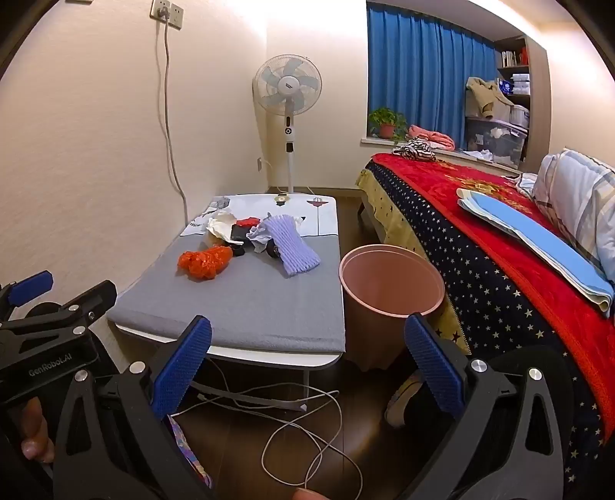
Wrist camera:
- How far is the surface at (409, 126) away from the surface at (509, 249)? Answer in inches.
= 88.8
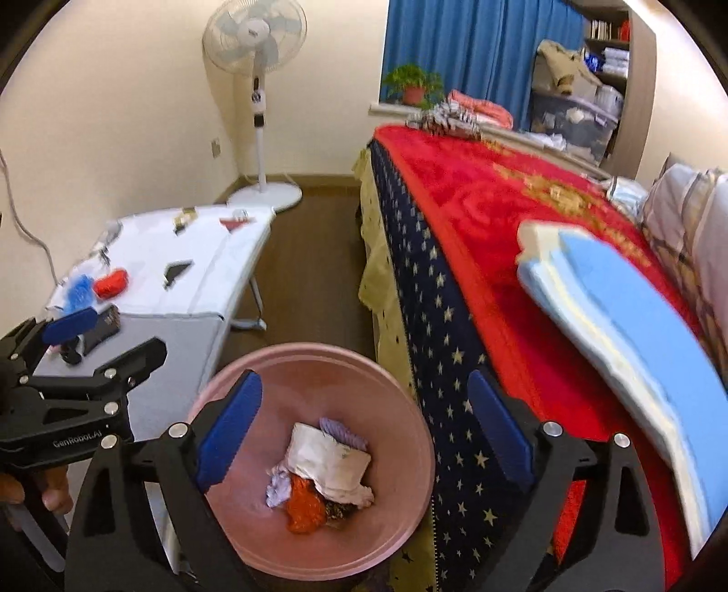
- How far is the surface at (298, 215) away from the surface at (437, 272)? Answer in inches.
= 44.9
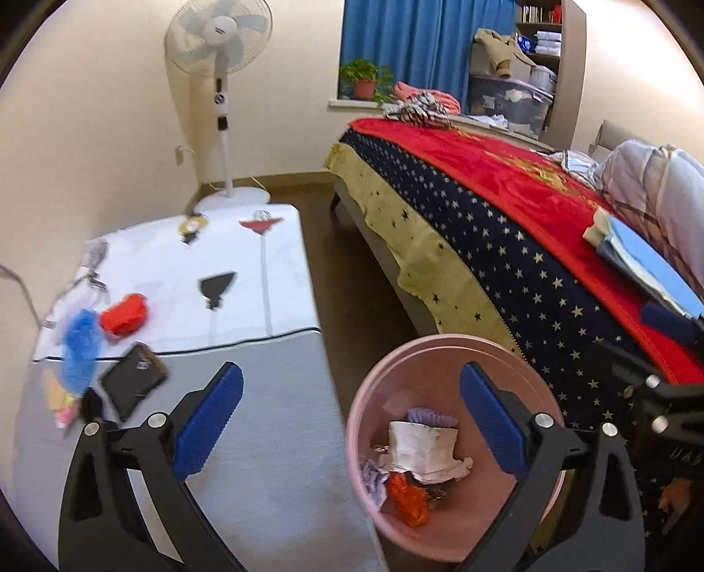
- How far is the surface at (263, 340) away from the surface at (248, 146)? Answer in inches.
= 52.6
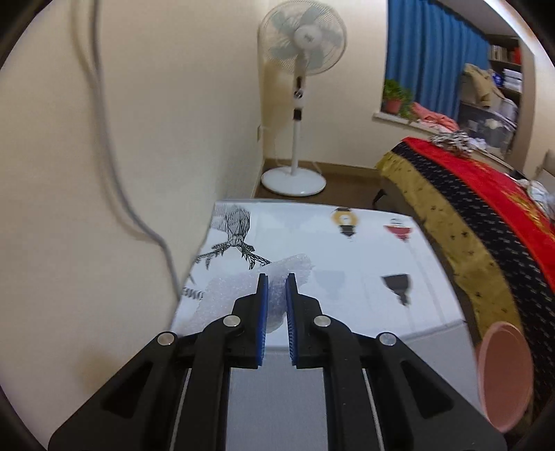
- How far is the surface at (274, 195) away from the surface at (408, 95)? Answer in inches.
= 58.4
